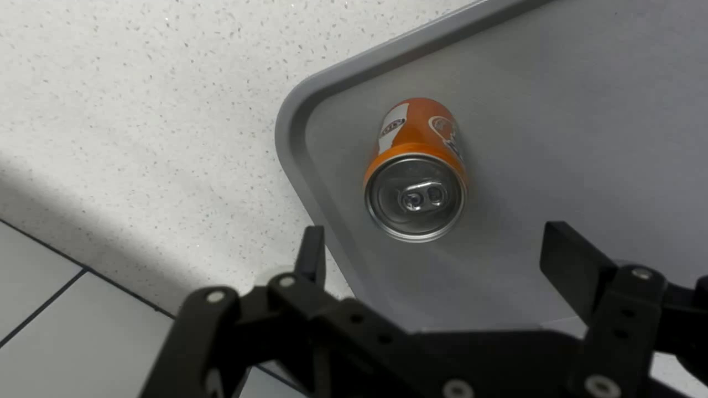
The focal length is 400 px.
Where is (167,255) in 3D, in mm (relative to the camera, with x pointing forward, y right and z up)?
(400, -189, -60)

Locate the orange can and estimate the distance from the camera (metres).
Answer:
(416, 166), 0.205 metres

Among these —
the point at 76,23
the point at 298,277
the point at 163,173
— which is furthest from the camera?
the point at 163,173

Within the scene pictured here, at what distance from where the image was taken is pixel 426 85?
28.5 cm

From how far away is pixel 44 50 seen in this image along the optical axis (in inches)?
12.44

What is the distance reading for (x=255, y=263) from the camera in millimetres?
390

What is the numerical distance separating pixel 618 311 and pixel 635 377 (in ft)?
0.073

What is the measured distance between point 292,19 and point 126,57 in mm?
136

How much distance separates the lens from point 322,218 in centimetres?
33.7

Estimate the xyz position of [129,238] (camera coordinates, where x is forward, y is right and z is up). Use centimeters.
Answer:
(39.7, -22.5, -4.3)

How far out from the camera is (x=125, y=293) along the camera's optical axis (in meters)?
0.430

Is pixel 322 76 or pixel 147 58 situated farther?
pixel 147 58

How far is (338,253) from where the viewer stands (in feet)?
1.148

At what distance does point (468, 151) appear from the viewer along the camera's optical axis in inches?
11.93

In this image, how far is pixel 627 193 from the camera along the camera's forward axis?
30.1 cm

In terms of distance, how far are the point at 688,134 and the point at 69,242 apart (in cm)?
54.3

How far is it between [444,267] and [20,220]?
0.421 metres

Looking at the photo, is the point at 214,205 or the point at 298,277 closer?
the point at 298,277

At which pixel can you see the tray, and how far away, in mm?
[553,139], 290 mm
